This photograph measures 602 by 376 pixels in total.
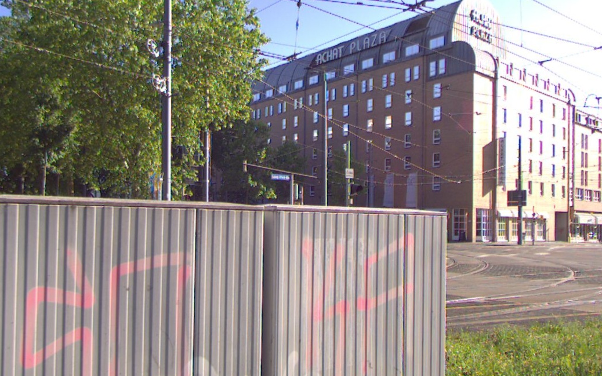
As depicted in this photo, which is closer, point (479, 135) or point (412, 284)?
point (412, 284)

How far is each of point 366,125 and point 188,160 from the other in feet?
156

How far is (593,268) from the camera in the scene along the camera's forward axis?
2215 cm

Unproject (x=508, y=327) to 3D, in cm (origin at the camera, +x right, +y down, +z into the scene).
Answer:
(288, 188, 826)

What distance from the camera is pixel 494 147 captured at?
239 ft

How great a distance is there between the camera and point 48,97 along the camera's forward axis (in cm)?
2470

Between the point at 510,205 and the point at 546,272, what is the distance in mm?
58618

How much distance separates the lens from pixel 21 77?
89.0 ft

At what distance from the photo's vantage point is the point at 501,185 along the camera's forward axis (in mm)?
74771

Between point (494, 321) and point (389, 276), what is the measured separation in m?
6.89

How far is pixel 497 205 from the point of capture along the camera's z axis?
73349 mm

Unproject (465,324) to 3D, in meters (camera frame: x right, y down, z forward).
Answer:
(2.61, 2.11, 9.38)

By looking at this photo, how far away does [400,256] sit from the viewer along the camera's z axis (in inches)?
119

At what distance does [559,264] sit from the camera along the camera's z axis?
23897 millimetres

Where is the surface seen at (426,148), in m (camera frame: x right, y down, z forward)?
(15.51, -4.77, 73.66)

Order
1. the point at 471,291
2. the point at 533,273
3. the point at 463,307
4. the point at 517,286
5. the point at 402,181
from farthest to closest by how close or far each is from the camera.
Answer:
the point at 402,181 → the point at 533,273 → the point at 517,286 → the point at 471,291 → the point at 463,307

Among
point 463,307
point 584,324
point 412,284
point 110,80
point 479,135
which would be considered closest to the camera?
point 412,284

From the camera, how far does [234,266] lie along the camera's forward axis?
2.41 m

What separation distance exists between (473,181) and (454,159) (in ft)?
10.9

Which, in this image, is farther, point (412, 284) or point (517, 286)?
point (517, 286)

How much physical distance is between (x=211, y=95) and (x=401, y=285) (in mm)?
35302

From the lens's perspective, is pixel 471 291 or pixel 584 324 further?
pixel 471 291

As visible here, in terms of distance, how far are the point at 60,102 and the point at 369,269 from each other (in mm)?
27256
